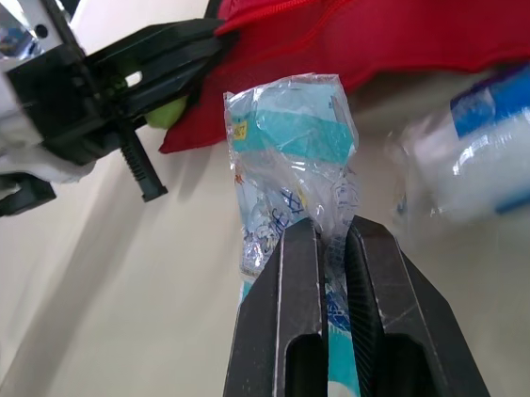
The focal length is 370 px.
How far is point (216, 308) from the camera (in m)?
0.171
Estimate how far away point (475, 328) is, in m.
0.104
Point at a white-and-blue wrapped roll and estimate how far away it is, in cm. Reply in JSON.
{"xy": [508, 156], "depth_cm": 9.7}
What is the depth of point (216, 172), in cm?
20.1
